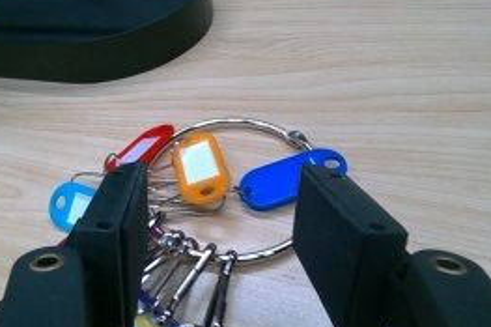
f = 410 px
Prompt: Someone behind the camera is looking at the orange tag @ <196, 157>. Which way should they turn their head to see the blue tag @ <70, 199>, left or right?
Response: left

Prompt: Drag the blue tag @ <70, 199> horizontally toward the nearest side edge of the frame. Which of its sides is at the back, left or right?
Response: right

